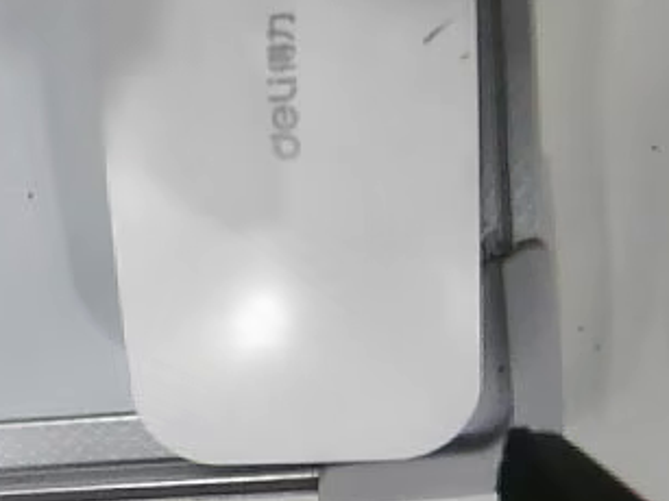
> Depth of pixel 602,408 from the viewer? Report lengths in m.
0.229m
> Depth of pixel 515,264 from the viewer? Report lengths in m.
0.203m
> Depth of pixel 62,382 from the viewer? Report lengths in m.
0.216m
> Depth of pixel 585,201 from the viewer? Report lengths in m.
0.219m
